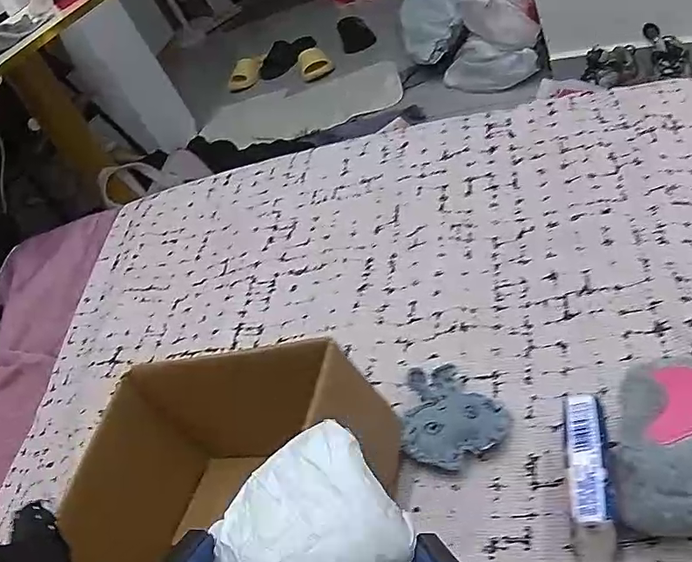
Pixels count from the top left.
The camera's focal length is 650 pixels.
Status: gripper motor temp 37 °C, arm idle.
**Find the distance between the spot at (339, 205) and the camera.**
Roughly 0.607m from the viewpoint.

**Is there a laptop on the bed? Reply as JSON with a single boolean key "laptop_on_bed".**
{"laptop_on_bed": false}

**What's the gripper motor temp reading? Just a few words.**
37 °C

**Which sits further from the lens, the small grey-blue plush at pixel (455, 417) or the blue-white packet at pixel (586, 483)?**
It would be the small grey-blue plush.

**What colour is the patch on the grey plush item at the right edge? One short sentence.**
The patch is bright pink.

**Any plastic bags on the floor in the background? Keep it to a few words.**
Yes, near the top.

